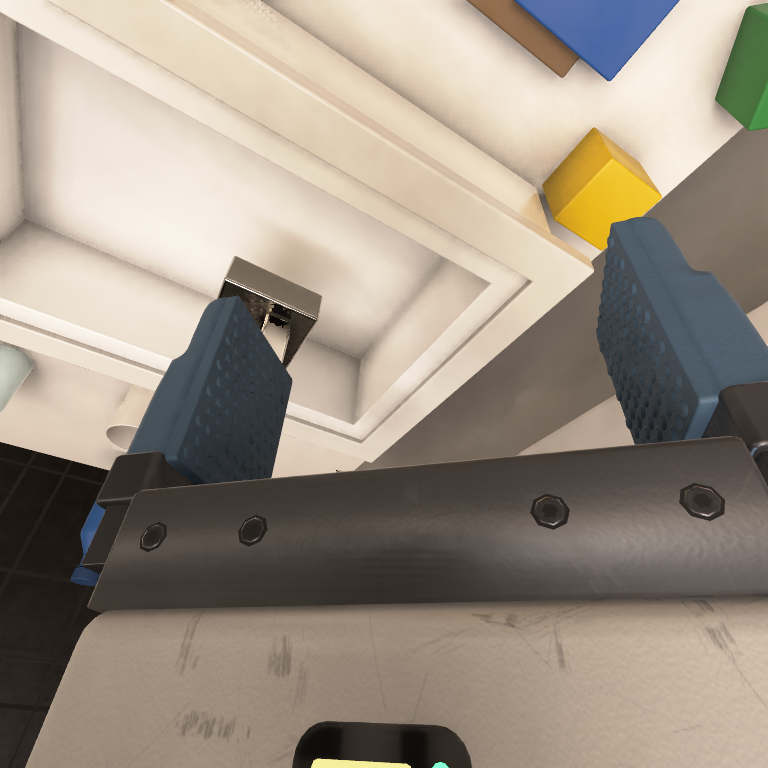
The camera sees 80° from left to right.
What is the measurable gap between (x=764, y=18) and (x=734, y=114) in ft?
0.169

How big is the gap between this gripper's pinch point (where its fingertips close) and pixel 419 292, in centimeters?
33.4

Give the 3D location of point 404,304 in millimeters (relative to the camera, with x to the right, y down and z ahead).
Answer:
(21, -83, 476)

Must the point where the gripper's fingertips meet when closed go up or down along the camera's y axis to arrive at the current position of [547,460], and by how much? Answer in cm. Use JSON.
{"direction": "down", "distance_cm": 3.0}

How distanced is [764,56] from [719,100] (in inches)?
1.89

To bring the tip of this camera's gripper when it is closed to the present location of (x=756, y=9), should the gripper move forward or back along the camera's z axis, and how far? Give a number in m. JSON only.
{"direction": "forward", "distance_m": 0.155}

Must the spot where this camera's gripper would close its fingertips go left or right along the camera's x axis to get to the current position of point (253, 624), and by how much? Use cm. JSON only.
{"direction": "left", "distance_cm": 2.8}

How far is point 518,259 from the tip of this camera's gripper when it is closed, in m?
0.208

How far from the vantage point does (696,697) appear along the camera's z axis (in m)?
0.044

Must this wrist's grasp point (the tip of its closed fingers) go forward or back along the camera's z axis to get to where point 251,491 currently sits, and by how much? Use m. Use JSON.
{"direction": "back", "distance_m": 0.055}

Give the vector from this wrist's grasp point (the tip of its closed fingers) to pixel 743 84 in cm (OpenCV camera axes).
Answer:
(22.5, -17.7, 16.9)

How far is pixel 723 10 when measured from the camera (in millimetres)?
294

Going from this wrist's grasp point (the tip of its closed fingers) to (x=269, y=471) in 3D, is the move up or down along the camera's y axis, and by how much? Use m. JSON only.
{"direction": "down", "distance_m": 0.044}

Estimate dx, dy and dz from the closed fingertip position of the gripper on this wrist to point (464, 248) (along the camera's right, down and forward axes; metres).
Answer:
(0.044, -0.073, 0.183)

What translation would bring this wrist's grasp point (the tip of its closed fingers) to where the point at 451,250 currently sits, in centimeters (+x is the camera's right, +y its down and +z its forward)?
(3.6, -7.2, 18.4)

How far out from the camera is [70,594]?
4.335 feet

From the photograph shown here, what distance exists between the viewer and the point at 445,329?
14.72 inches

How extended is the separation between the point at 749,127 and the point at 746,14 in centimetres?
7.0

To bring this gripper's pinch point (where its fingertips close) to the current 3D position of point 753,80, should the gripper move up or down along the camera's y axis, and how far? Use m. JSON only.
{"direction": "up", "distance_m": 0.173}

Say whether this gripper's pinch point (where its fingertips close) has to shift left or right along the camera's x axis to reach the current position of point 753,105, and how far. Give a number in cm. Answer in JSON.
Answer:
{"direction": "right", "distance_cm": 22.5}
